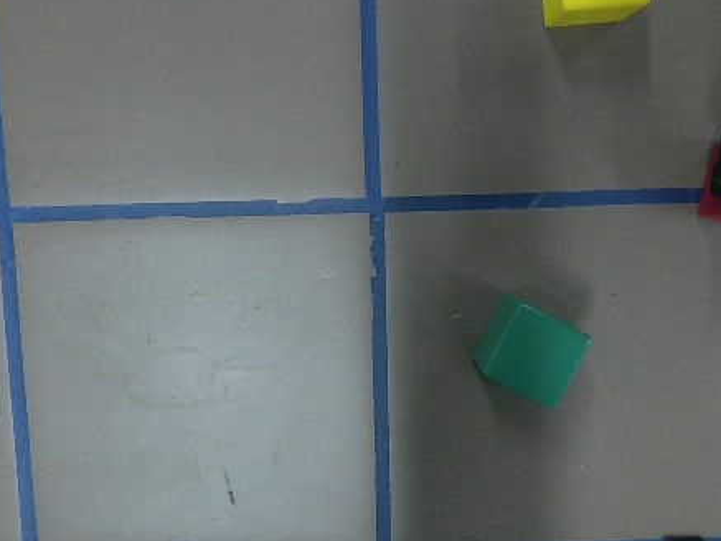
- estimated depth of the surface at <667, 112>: 19 in.
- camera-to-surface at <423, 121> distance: 19 in.
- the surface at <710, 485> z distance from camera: 20 in.
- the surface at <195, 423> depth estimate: 20 in.
